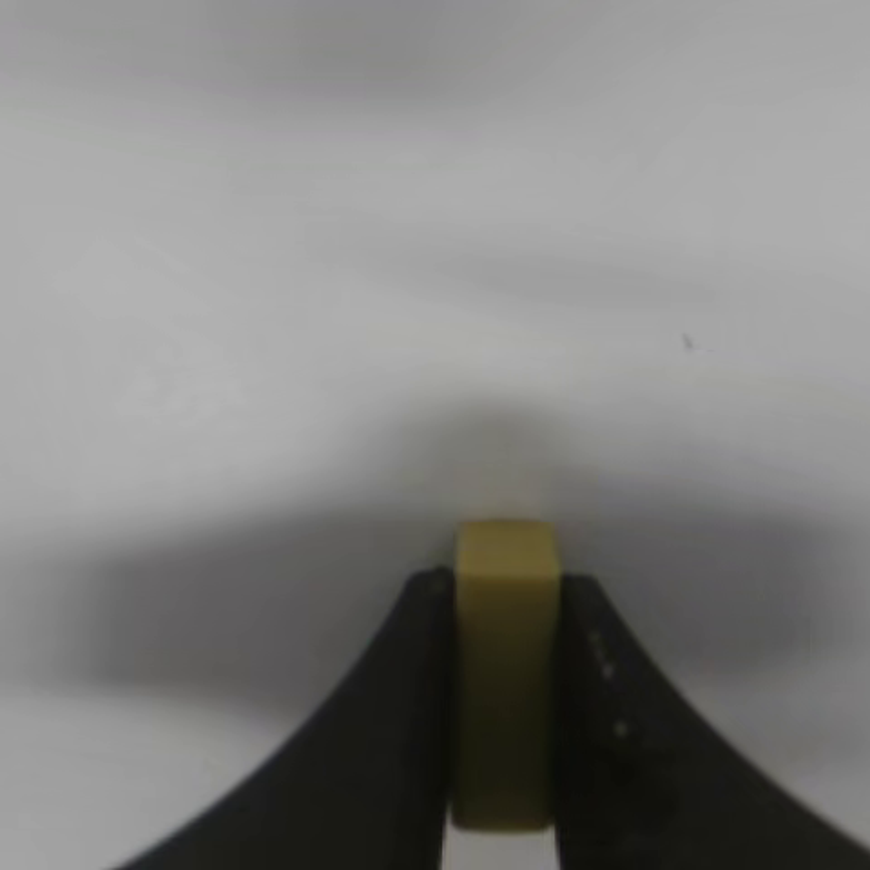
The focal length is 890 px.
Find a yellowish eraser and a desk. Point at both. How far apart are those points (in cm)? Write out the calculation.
Yellowish eraser: at (501, 696), depth ≈ 10.6 cm
Desk: at (483, 218), depth ≈ 11.6 cm
Gap across the image ≈ 5.9 cm
Depth gap = 11.6 − 10.6 = 1.0 cm
Straight-line distance = √(gap across the image² + depth gap²) = √(5.9² + 1.0²) = 6.0 cm
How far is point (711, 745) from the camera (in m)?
0.079
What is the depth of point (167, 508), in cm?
12.0
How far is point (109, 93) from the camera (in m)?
0.111
